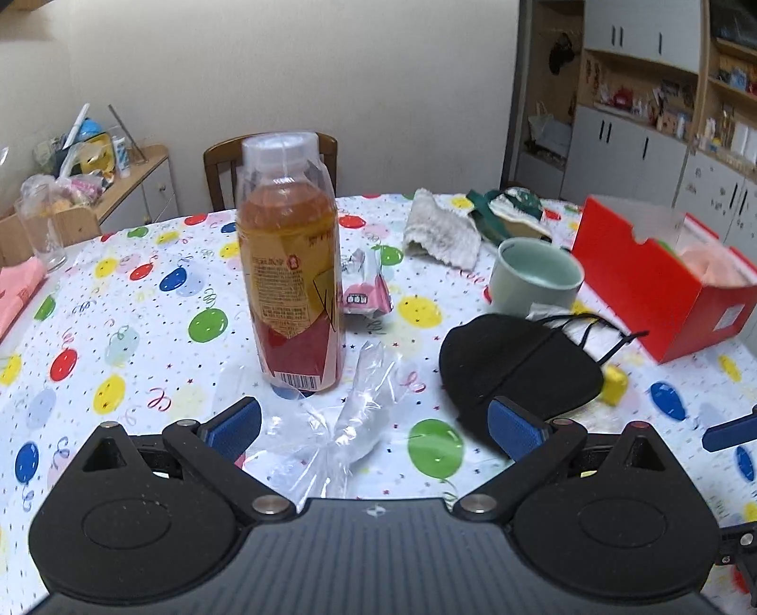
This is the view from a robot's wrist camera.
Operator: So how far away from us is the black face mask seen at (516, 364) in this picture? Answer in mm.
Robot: 251
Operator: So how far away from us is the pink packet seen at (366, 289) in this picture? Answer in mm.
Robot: 310
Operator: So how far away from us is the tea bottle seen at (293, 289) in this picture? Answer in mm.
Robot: 210
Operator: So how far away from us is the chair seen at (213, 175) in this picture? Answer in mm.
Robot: 1021
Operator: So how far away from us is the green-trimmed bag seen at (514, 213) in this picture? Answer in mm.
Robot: 472
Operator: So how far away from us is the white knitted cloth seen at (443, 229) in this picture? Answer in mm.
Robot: 438
